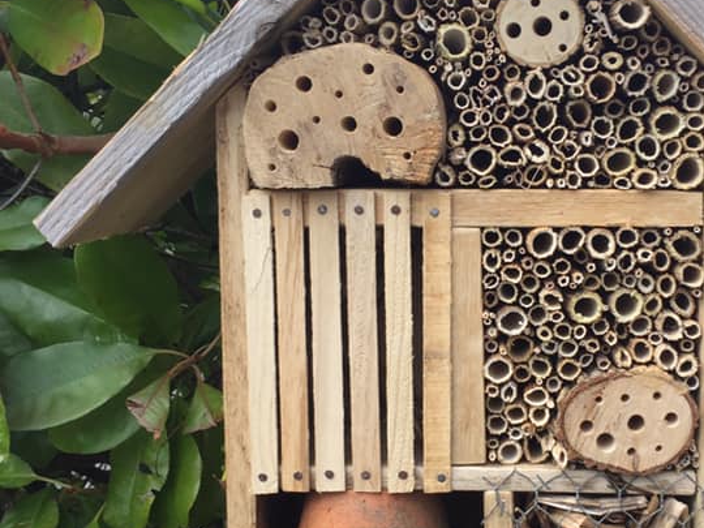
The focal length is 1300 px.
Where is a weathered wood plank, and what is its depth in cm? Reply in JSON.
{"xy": [248, 34], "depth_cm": 65.6}
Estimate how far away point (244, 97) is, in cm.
68.0
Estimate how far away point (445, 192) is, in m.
0.682
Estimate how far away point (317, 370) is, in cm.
69.3
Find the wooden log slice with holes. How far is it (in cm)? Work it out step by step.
Location: (343, 120)
Opposite edges: (244, 125), (445, 112)
Apparent size = √((445 - 244)² + (125 - 112)²) = 201 px
Physical size ≈ 10.3 cm
Depth = focal length × physical size / apparent size = 1300 × 10.3 / 201 = 66.6 cm
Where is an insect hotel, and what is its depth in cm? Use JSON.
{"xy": [476, 296], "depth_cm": 68.7}
